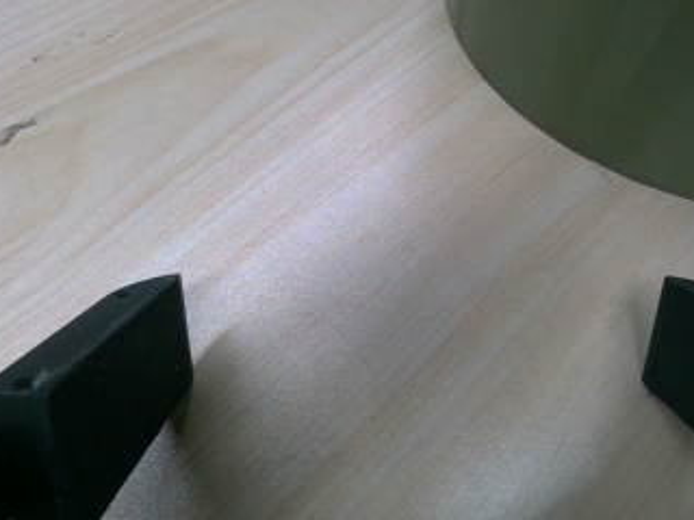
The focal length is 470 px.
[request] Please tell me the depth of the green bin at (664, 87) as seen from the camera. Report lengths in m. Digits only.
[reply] 0.094
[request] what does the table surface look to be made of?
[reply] Wood or wood-look laminate
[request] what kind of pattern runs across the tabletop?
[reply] Diagonal wood grain
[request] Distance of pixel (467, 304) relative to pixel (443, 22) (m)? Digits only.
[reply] 0.094
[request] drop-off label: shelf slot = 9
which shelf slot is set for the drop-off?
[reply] The drop-off is set to shelf slot 9.
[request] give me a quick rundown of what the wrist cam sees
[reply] The view is mostly a pale tabletop with a soft sheen across the middle. Two black gripper fingers show at the lower left and right edges, and part of a curved olive-green object is in the top right corner. The space between the fingers is empty.
